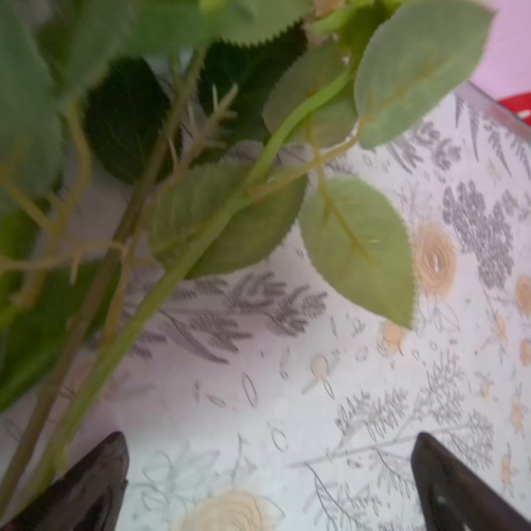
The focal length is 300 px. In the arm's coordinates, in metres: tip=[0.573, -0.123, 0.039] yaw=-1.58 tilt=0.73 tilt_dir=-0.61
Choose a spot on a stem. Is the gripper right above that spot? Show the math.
Stem: at (46, 472)
Where the gripper would land: (239, 424)
Gap right in the picture ~ -0.061 m
Gap up in the picture ~ -0.003 m
Picture right, in the arm's axes = (cos(yaw), sin(yaw)) = (cos(-1.58), sin(-1.58)) = (-0.009, -1.000)
Picture up, in the arm's axes = (-sin(yaw), cos(yaw)) = (1.000, -0.009)
Move = gap right * picture right + gap up * picture up = -0.061 * (-0.009, -1.000) + (-0.003) * (1.000, -0.009) = (-0.002, 0.061) m
Goal = tip + move = (0.573, -0.123) + (-0.002, 0.061) = (0.571, -0.062) m
Distance to move = sqrt((-0.002)**2 + 0.061**2) = 0.061 m
Lined up (within 0.02 m)? 0.061 >= 0.02, so no
